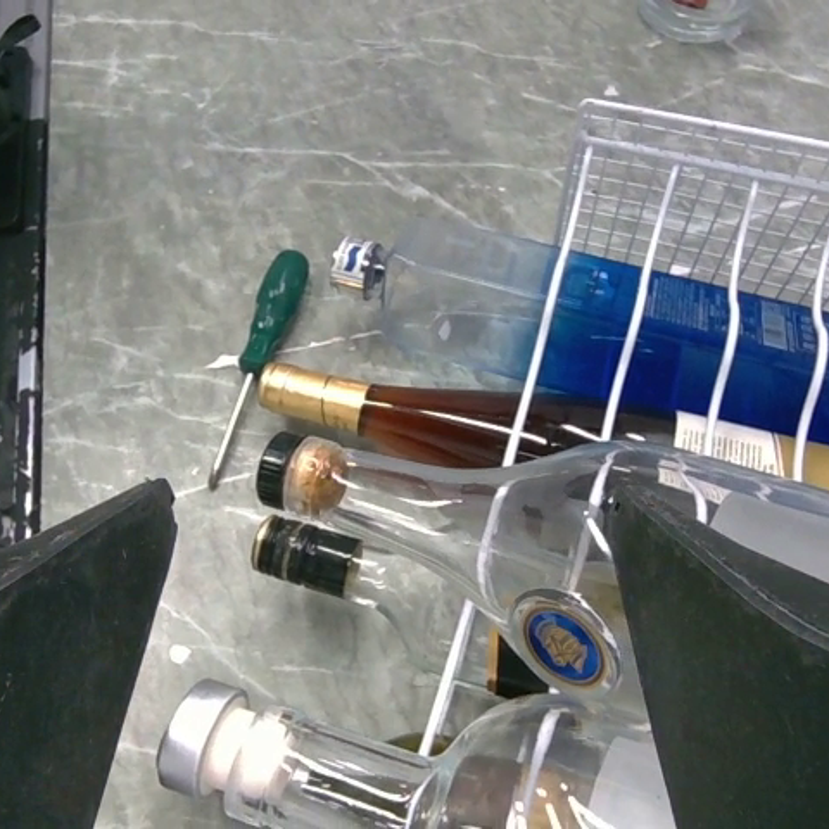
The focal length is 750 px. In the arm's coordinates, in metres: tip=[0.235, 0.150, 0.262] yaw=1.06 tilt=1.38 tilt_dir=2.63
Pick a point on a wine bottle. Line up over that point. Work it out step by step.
Wine bottle: at (551, 764)
Where the gripper would land: (413, 698)
Offset right in the picture ≈ 0.042 m
Offset up in the picture ≈ -0.041 m
Picture right, in the arm's axes = (cos(yaw), sin(yaw)) = (cos(1.06), sin(1.06)) = (0.489, 0.872)
Picture up, in the arm's axes = (-sin(yaw), cos(yaw)) = (-0.872, 0.489)
Move = offset right × picture right + offset up × picture up = 0.042 × (0.489, 0.872) + (-0.041) × (-0.872, 0.489) = (0.056, 0.017) m
New position = tip + move = (0.235, 0.150) + (0.056, 0.017) = (0.291, 0.167) m
Distance to move = √(0.056² + 0.017²) = 0.059 m
Lined up before moving (within 0.02 m)? 0.059 ≥ 0.02, so no
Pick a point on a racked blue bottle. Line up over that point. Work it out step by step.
Racked blue bottle: at (460, 277)
Where the gripper would land: (413, 698)
Offset right in the picture ≈ 0.026 m
Offset up in the picture ≈ 0.199 m
Picture right, in the arm's axes = (cos(yaw), sin(yaw)) = (cos(1.06), sin(1.06)) = (0.489, 0.872)
Picture up, in the arm's axes = (-sin(yaw), cos(yaw)) = (-0.872, 0.489)
Move = offset right × picture right + offset up × picture up = 0.026 × (0.489, 0.872) + 0.199 × (-0.872, 0.489) = (-0.161, 0.120) m
New position = tip + move = (0.235, 0.150) + (-0.161, 0.120) = (0.074, 0.270) m
Distance to move = √((-0.161)² + 0.120²) = 0.201 m
Lined up before moving (within 0.02 m)? 0.201 ≥ 0.02, so no
